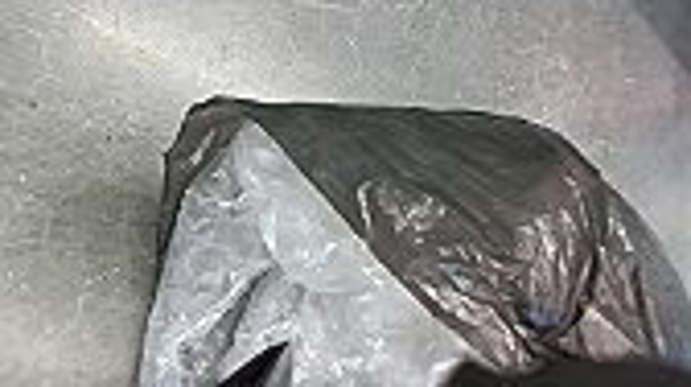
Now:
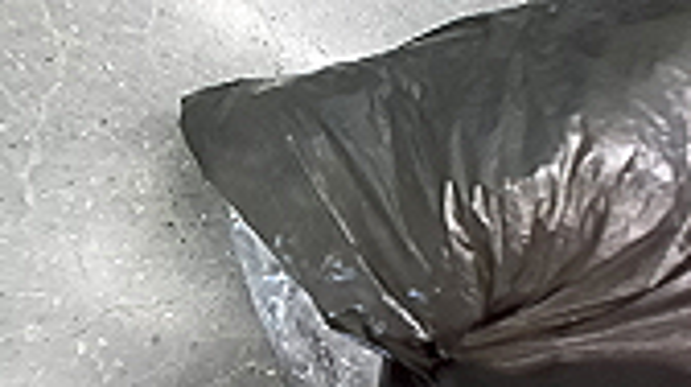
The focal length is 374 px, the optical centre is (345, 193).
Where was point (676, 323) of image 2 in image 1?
out of view
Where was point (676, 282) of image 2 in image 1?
out of view
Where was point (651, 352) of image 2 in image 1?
out of view
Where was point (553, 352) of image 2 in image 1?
out of view
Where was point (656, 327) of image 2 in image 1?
out of view
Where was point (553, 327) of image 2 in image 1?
out of view
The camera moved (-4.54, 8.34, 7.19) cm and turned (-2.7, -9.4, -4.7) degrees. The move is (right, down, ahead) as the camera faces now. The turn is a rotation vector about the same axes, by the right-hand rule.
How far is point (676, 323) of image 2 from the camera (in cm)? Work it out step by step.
In image 1: out of view, so can't triangulate
Estimated depth ≈ 11.7 cm
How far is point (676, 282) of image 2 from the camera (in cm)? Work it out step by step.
In image 1: out of view, so can't triangulate
Estimated depth ≈ 11.7 cm
